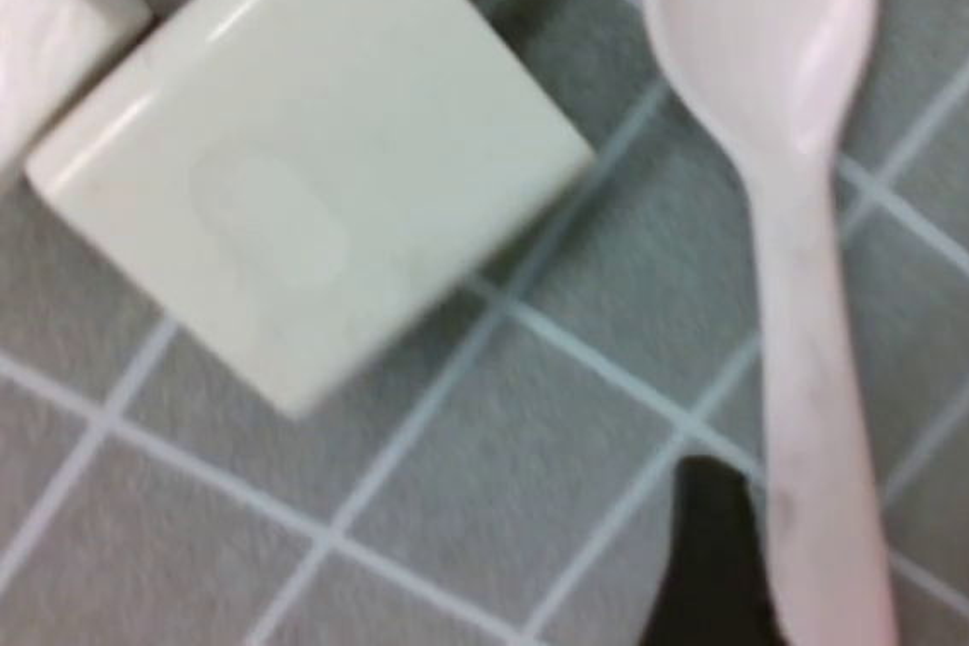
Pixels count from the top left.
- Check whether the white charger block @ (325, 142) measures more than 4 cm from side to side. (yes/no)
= Yes.
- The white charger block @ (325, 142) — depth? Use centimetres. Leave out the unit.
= 12.3
